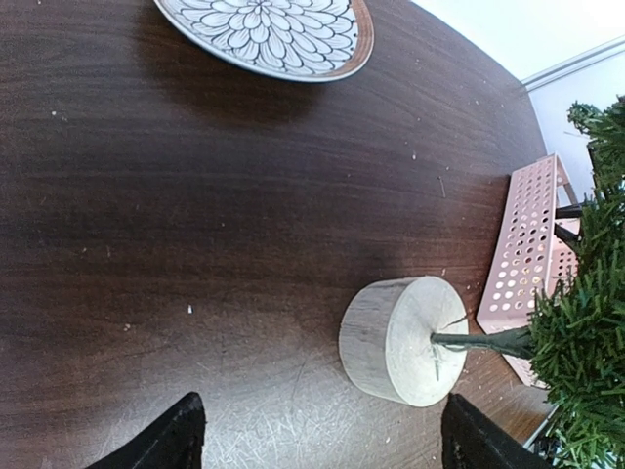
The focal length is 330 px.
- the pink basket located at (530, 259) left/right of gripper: Right.
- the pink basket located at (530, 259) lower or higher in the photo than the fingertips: Higher.
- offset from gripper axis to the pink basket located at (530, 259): 22.9 centimetres to the right and 5.8 centimetres down.
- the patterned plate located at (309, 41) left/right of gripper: Left.
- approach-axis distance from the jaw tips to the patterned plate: 24.1 centimetres.
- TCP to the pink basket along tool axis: 21.9 centimetres.
